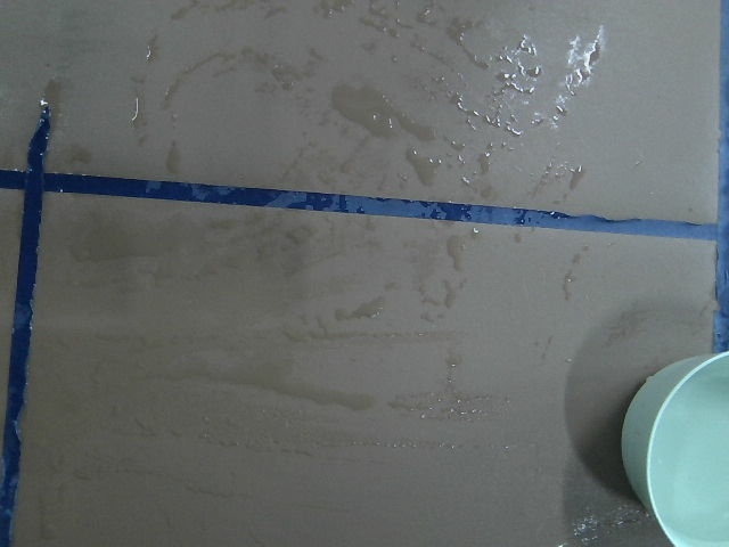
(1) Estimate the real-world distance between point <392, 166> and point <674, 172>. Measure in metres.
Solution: The distance is about 0.169 m.
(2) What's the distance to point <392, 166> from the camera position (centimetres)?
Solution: Somewhere near 30.2 cm.
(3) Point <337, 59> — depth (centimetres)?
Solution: Close to 30.1 cm.
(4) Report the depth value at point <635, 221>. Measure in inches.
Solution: 12.3 in from the camera.
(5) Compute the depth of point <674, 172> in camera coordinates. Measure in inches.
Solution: Roughly 12.4 in from the viewpoint.
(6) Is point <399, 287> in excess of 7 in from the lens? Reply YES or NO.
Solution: YES
